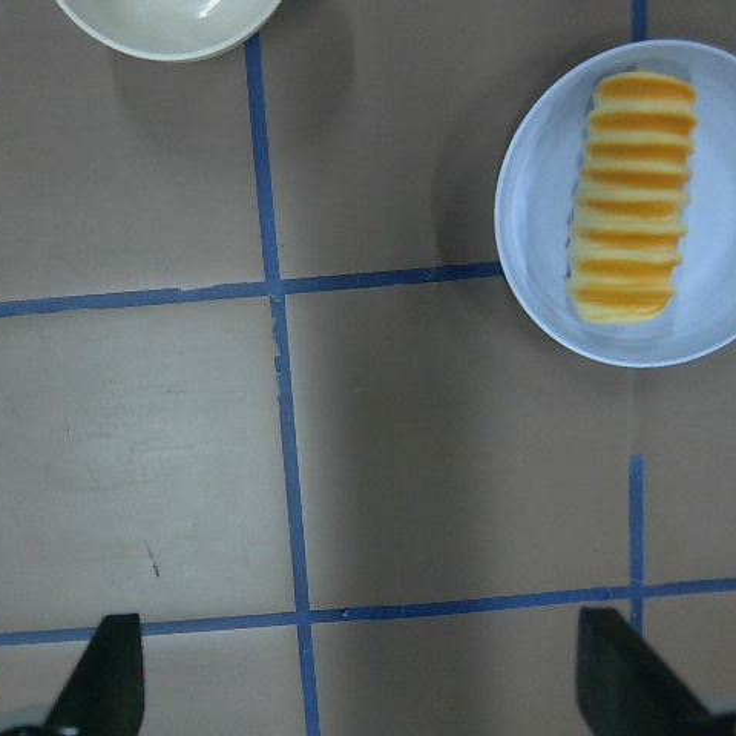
A ruler laid along the bread at (632, 197) would read about 150 mm.
Measured across, the bread at (632, 197) comes to 63 mm.
